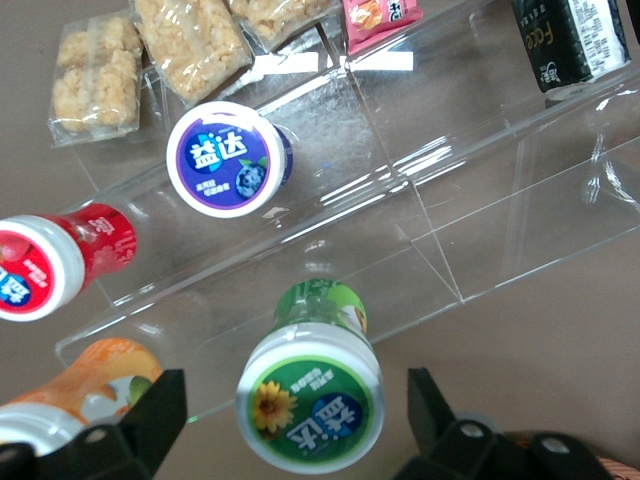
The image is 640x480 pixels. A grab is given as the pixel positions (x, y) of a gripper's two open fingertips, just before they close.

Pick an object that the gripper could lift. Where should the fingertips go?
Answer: [[233, 86], [243, 228]]

